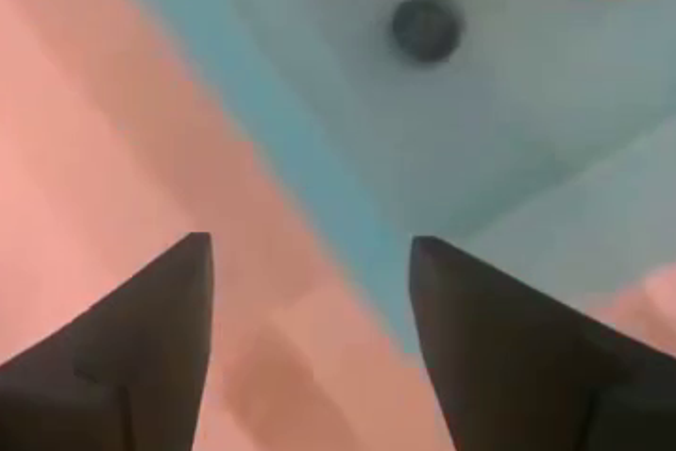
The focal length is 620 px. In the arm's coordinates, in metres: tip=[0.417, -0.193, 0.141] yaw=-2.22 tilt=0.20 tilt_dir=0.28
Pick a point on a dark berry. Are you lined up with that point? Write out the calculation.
Dark berry: at (423, 25)
Where the gripper would land: (339, 140)
Gap right in the image ~ 0.030 m
Gap up in the image ~ 0.047 m
Image right, in the arm's axes = (cos(yaw), sin(yaw)) = (cos(-2.22), sin(-2.22)) = (-0.605, -0.797)
Image up, in the arm's axes = (-sin(yaw), cos(yaw)) = (0.797, -0.605)
Move = gap right * image right + gap up * image up = 0.030 * (-0.605, -0.797) + 0.047 * (0.797, -0.605) = (0.019, -0.052) m
Target = tip + move = (0.417, -0.193) + (0.019, -0.052) = (0.436, -0.245) m
Distance to move = sqrt(0.019**2 + (-0.052)**2) = 0.055 m
Lined up (within 0.02 m)? 0.055 >= 0.02, so no
